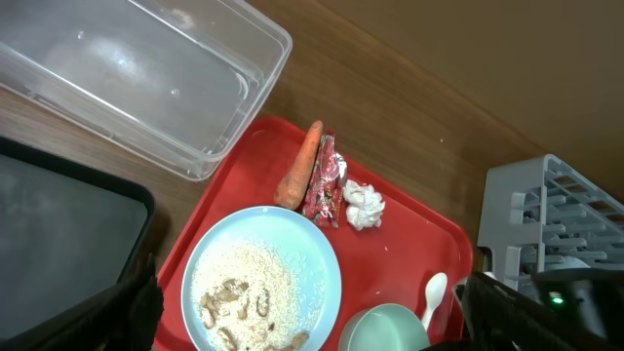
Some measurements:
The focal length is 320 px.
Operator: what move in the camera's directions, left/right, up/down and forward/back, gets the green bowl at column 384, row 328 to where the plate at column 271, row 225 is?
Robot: 14 cm left; 14 cm up; 2 cm back.
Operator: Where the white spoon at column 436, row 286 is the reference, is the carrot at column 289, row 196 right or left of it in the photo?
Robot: Left.
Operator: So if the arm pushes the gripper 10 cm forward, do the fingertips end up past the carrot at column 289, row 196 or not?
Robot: Nope.
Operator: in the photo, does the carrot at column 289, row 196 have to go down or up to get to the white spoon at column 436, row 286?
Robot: Down.
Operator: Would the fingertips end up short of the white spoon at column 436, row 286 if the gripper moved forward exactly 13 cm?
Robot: Yep.
